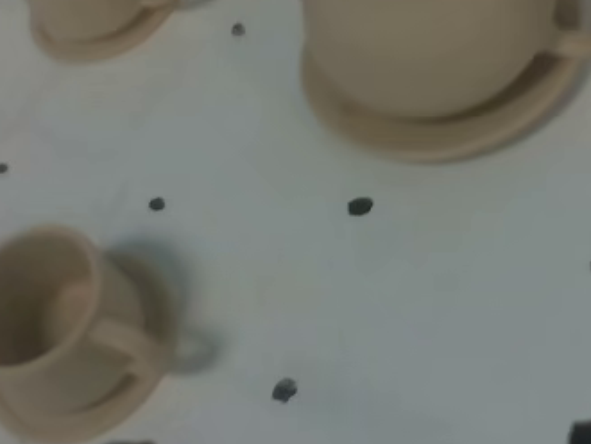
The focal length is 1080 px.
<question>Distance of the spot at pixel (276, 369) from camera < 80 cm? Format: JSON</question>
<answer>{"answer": true}</answer>
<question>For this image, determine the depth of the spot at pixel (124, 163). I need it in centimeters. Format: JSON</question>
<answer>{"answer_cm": 43.5}</answer>
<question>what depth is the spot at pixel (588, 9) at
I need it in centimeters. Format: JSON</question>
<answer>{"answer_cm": 37.7}</answer>
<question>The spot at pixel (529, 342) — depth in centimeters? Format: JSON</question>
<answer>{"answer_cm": 33.8}</answer>
